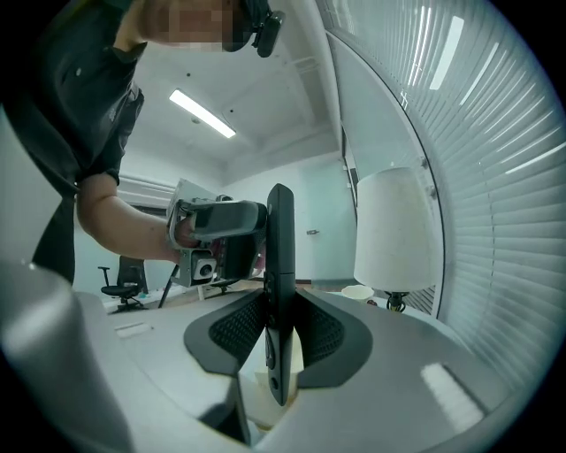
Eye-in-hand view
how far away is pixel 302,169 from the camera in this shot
8.5 ft
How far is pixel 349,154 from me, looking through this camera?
6.8 ft
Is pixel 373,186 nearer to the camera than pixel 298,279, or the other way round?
pixel 373,186
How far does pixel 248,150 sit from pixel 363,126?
10.4 ft
